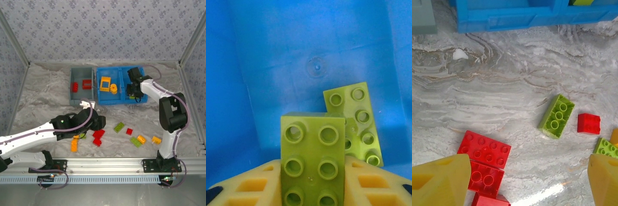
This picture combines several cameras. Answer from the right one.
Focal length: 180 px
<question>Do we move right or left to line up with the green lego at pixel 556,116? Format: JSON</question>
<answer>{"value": "right"}</answer>
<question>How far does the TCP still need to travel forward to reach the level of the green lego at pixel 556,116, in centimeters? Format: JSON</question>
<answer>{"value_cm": 17.9}</answer>
